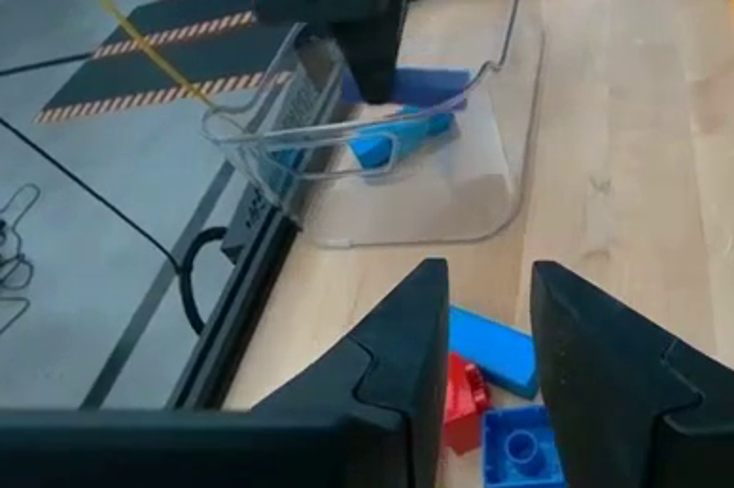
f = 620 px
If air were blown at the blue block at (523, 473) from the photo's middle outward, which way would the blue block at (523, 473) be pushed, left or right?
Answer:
Right
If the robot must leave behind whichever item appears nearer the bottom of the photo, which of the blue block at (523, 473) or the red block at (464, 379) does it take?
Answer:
The red block
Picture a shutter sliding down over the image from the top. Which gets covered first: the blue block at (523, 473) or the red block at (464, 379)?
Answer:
The red block
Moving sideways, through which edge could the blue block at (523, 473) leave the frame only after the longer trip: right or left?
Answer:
Left
